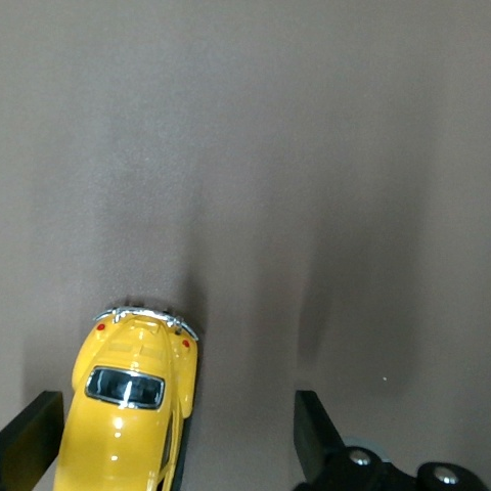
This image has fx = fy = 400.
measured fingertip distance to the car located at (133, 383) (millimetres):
44
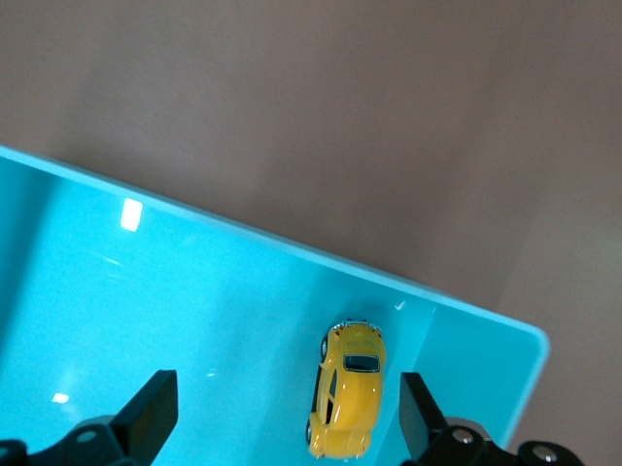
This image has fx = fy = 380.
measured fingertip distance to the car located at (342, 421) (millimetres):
95
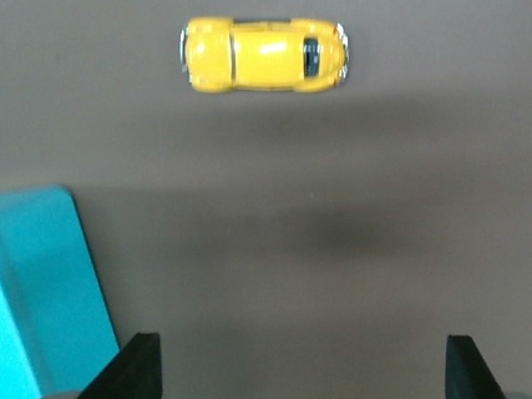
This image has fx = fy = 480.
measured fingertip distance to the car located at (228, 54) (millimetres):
200
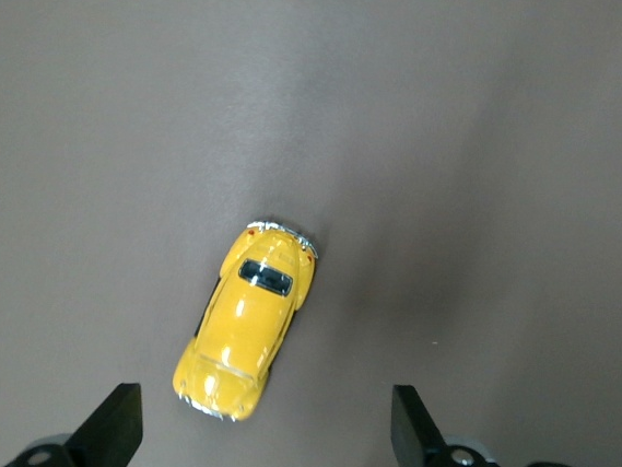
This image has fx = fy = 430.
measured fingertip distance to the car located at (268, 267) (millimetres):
60
